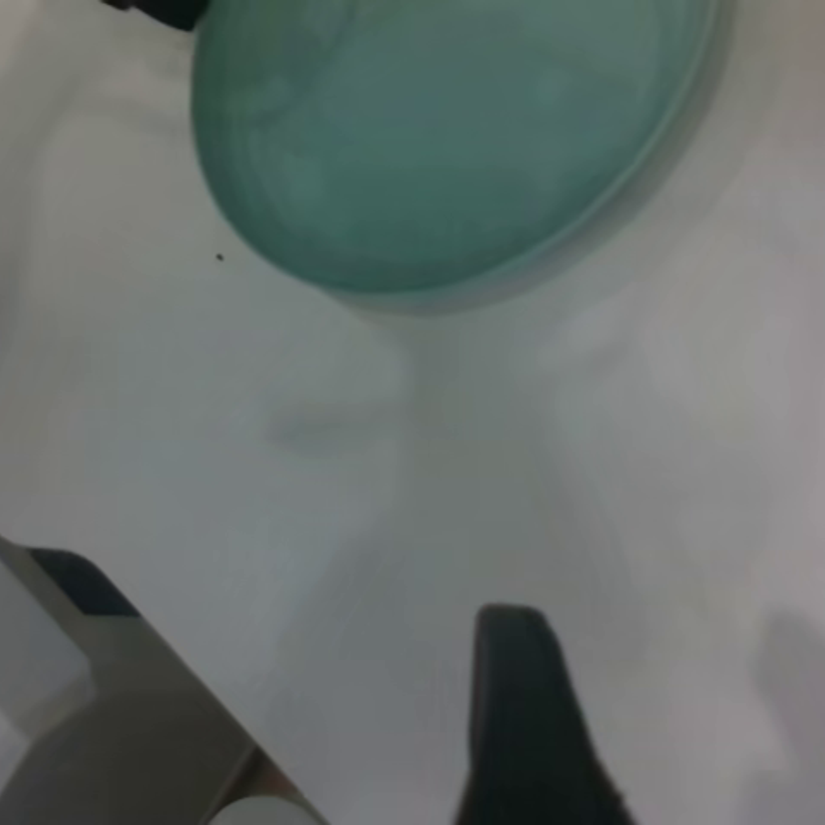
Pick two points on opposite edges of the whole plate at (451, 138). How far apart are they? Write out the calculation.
Physical size ≈ 17.4 cm
Opposite edges: (196, 152), (655, 152)
Apparent size = 655 − 196 = 459 px
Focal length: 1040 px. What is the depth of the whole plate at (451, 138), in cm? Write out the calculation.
Distance from the camera = focal length × physical size / apparent size = 1040 × 17.4 / 459 = 39.4 cm
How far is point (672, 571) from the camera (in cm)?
31.8
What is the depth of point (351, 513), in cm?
37.9
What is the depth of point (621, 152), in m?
0.34
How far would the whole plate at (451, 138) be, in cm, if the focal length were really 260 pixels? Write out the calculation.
Distance from the camera = focal length × physical size / apparent size = 260 × 17.4 / 459 = 9.9 cm
